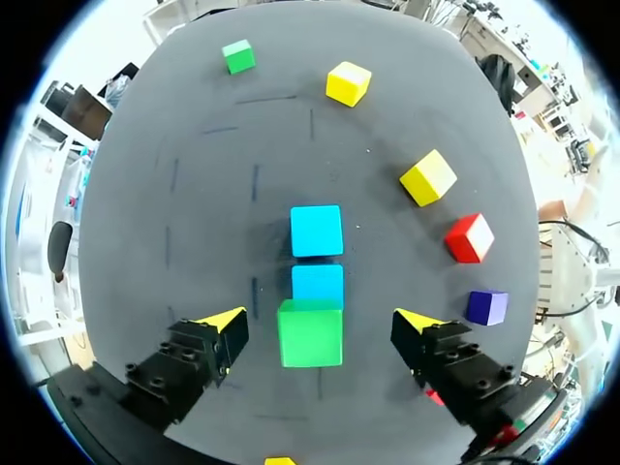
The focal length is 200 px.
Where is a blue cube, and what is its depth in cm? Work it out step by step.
Position in the image: (315, 225)
Endpoints: (315, 206), (318, 256)
Apparent size = sqrt((318 - 315)**2 + (256 - 206)**2) = 50 px
True size ~ 2.9 cm
Depth = focal length * true size / apparent size = 200 * 2.9 / 50 = 11.6 cm
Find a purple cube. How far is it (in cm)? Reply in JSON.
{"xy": [487, 305], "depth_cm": 12.5}
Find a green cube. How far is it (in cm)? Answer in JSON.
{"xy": [308, 322], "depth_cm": 8.7}
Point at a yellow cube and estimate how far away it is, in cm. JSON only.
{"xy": [431, 176], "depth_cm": 12.8}
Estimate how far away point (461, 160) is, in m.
0.167
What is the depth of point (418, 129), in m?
0.167
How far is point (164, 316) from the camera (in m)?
0.136
